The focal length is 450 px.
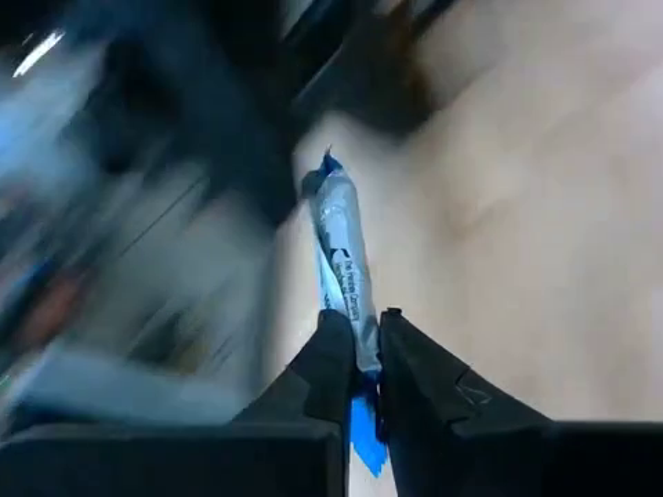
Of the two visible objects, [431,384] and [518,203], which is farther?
[518,203]

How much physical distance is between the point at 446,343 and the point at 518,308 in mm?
61

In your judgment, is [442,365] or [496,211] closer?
[442,365]

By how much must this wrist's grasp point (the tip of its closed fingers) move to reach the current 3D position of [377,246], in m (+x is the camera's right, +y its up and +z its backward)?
(0.039, 0.022, -0.353)

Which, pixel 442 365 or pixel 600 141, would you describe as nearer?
pixel 442 365

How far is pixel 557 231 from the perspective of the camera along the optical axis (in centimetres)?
32.4

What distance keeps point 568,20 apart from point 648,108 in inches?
5.70

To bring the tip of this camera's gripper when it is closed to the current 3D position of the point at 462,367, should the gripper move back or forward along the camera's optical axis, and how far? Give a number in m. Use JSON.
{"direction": "back", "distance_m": 0.034}

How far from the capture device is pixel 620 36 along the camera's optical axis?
0.358 metres

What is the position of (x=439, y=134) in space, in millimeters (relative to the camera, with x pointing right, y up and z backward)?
(113, 119, -469)

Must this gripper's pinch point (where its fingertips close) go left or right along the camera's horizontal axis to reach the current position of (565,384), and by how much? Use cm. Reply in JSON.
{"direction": "right", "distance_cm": 13.5}

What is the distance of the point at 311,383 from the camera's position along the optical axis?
0.069m

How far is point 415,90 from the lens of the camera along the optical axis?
1.610ft

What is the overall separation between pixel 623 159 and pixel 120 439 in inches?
14.17

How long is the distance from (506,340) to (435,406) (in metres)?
0.278

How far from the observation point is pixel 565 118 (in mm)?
362

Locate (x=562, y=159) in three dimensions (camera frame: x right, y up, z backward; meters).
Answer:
(0.178, 0.069, -0.347)

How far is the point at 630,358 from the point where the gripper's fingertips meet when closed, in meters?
0.221

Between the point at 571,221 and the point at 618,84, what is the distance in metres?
0.117

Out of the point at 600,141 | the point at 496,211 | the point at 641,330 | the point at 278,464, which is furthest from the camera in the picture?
the point at 496,211

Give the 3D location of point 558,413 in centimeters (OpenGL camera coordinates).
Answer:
(13.7, -9.9, -26.8)

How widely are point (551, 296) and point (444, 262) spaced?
10.1 cm

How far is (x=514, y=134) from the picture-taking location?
39.5 cm

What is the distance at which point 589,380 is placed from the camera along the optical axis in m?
0.264

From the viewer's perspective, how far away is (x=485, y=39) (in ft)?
1.587

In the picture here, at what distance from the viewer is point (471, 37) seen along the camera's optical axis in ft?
1.653

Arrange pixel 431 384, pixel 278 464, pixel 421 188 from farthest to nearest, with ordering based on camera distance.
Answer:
1. pixel 421 188
2. pixel 431 384
3. pixel 278 464
